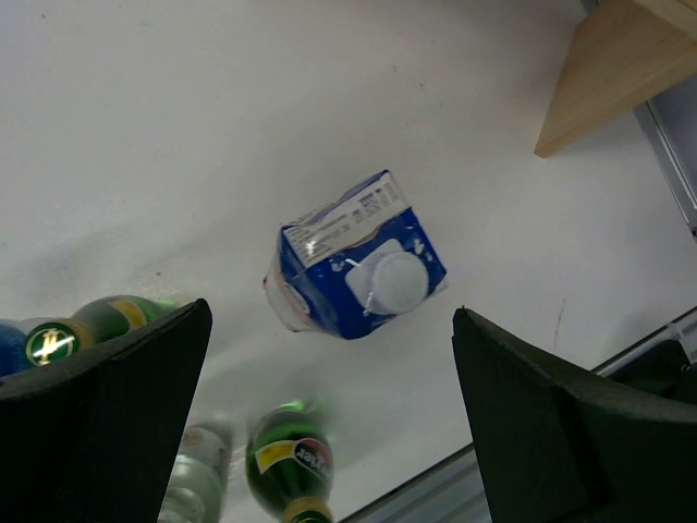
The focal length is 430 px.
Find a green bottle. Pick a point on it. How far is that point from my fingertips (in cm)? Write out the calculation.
Where the fingertips would meet: pixel (329, 315), depth ~ 14.9 cm
Green bottle: pixel (289, 454), depth ~ 28.2 cm
Ahead = object depth - fingertip depth = 28.2 - 14.9 = 13.3 cm
Right of the fingertips ~ -3.3 cm
Down from the fingertips ~ 10.9 cm
Distance = sqrt(ahead**2 + right**2 + down**2) = sqrt(13.3**2 + (-3.3)**2 + 10.9**2) = 17.5 cm
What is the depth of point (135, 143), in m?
0.403
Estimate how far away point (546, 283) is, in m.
0.480
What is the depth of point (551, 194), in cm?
49.7
